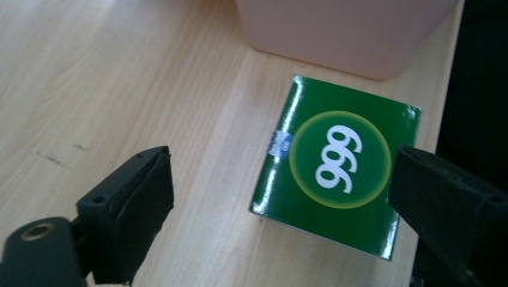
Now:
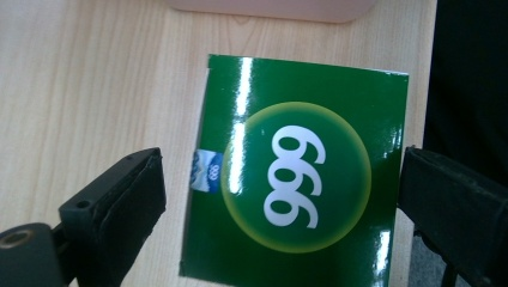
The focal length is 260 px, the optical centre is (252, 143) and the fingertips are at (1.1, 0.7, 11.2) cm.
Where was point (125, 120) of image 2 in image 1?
[200, 118]
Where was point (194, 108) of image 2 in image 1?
[256, 117]
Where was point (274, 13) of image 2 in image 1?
[327, 64]
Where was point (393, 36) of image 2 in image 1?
[414, 95]
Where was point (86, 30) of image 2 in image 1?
[187, 52]
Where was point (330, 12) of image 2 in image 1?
[367, 70]
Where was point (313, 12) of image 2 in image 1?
[354, 67]
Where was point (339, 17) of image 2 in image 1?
[374, 75]
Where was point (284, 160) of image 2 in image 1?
[334, 145]
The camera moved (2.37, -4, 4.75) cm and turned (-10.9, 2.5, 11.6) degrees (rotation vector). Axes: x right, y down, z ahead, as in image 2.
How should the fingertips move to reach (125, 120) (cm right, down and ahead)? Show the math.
In image 1: (200, 118)
Lens distortion: small
With the camera's turn undone = (200, 118) rotated by (10.9, -2.5, -11.6) degrees = (177, 79)
Parallax in x = 177 − 125 = 52 px
Pixels from centre = 177 − 252 = -75 px
Depth = (focal length × move right − pixels from centre × move ahead) ÷ parallax = (260 × 2.37 − (-75) × 4.75) ÷ 52 = (616.2 − (-356.25)) ÷ 52 = 972.45 ÷ 52 = 18.7 cm
Right of the camera = (x − centre x) × depth ÷ focal length = (125 − 252) × 18.7 ÷ 260 = -9.1 cm
Down from the camera = (y − centre y) × depth ÷ focal length = (120 − 143) × 18.7 ÷ 260 = -1.7 cm
From the fingertips = (right, down, depth) − fingertips = (-9.1, -1.7, 18.7) − (1.1, 0.7, 11.2) = (-10.2, -2.4, 7.5) cm
If I closed now, would that point be between the fingertips? no
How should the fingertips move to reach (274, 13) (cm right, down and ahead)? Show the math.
In image 1: (327, 64)
Lens distortion: small
With the camera's turn undone = (327, 64) rotated by (10.9, -2.5, -11.6) degrees = (297, -6)
Parallax in x = 297 − 274 = 23 px
Pixels from centre = 297 − 252 = 45 px
Depth = (focal length × move right − pixels from centre × move ahead) ÷ parallax = (260 × 2.37 − 45 × 4.75) ÷ 23 = (616.2 − 213.75) ÷ 23 = 402.45 ÷ 23 = 17.5 cm
Right of the camera = (x − centre x) × depth ÷ focal length = (274 − 252) × 17.5 ÷ 260 = 1.5 cm
Down from the camera = (y − centre y) × depth ÷ focal length = (13 − 143) × 17.5 ÷ 260 = -8.8 cm
From the fingertips = (right, down, depth) − fingertips = (1.5, -8.8, 17.5) − (1.1, 0.7, 11.2) = (0.4, -9.5, 6.3) cm
If I closed now, would that point be between the fingertips? no
